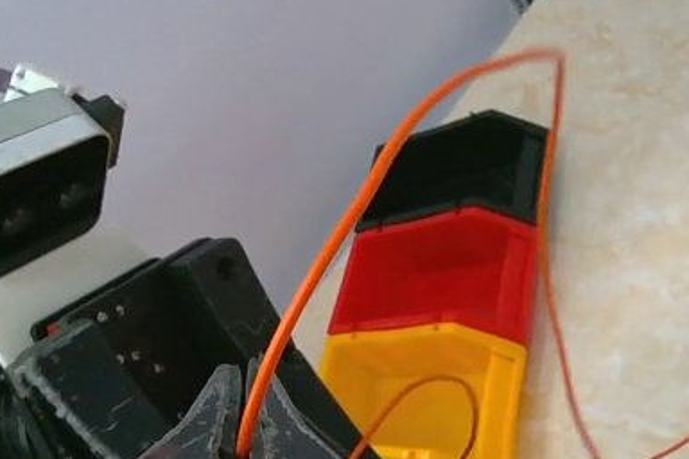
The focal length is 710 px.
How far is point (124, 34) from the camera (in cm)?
71.2
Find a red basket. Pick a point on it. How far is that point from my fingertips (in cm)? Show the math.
Where the fingertips would meet: pixel (246, 377), depth ≈ 14.9 cm
Red basket: pixel (456, 266), depth ≈ 71.7 cm
Forward = object depth - fingertip depth = 71.7 - 14.9 = 56.8 cm
Right of the fingertips ≈ 20.1 cm
Down from the fingertips ≈ -3.6 cm
Total distance = √(forward² + right² + down²) = √(56.8² + 20.1² + (-3.6)²) = 60.4 cm
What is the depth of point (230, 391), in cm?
12.3
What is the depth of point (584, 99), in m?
0.733
